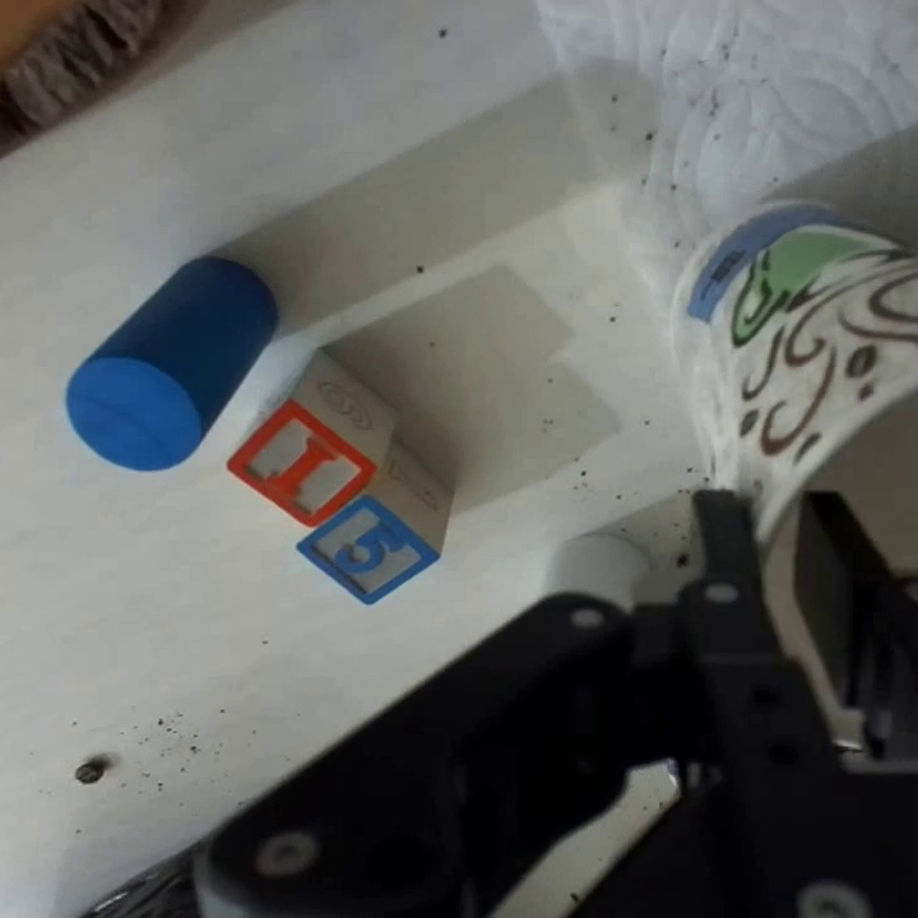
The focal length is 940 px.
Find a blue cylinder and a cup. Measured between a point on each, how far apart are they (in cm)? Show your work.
Blue cylinder: pixel (154, 384), depth ≈ 19.7 cm
Cup: pixel (857, 403), depth ≈ 14.4 cm
Difference across the image ≈ 13.4 cm
Depth difference = 19.7 − 14.4 = 5.3 cm
Straight-line distance = √(difference across the image² + depth difference²) = √(13.4² + 5.3²) = 14.4 cm
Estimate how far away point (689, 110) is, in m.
0.226
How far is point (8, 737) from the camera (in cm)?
33.7
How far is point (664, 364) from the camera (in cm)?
26.1
